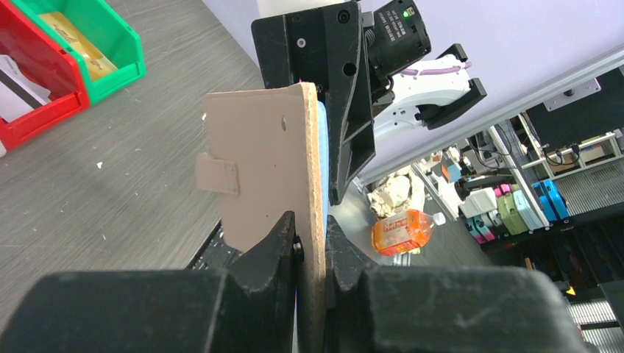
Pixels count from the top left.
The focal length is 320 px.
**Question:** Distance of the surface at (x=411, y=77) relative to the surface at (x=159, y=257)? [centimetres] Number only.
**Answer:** 43.0

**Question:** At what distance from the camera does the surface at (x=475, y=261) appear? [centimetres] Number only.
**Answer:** 432.8

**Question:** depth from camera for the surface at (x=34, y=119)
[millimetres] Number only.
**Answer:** 372

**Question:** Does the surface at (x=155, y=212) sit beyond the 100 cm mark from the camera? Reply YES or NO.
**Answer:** NO

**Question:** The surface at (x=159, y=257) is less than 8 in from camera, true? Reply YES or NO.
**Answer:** NO

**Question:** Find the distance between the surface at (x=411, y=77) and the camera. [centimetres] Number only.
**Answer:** 40.7

